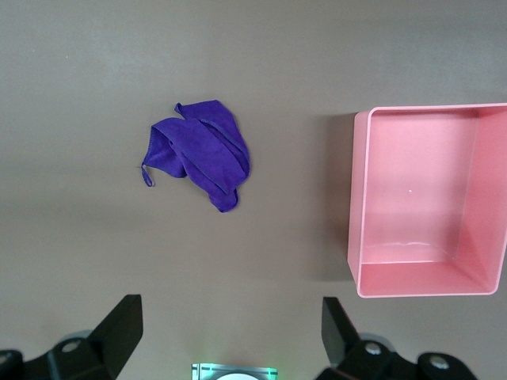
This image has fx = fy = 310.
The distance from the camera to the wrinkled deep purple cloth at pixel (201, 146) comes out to 20.9 in.
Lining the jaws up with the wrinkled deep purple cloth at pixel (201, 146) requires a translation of 3.1 in to the left and 3.7 in up.
